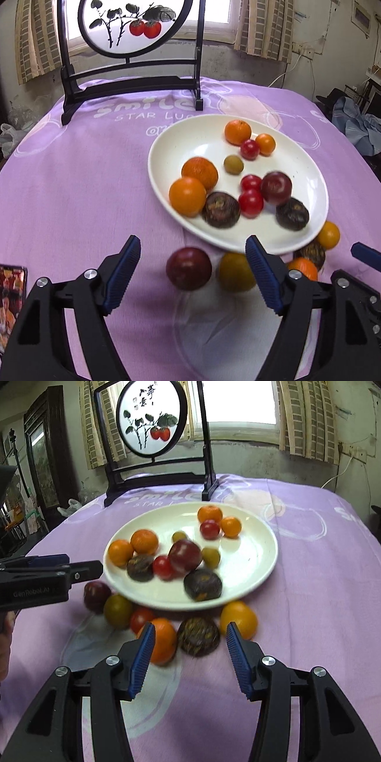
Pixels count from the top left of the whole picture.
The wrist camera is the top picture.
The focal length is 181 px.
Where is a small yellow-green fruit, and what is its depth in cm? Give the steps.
Pixel: (232, 165)
Endpoints: (224, 161), (244, 167)
Size in pixels = √((244 − 224)² + (167 − 161)²) = 21 px
Actual size ≈ 2.9 cm
Depth = focal length × actual size ÷ size in pixels = 181 × 2.9 ÷ 21 = 25.0 cm
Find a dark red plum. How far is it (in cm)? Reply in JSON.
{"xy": [276, 187], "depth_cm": 17.9}
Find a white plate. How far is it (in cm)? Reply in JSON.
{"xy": [165, 152], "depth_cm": 24.7}
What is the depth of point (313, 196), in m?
0.221
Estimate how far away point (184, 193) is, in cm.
17.0
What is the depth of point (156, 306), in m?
0.144
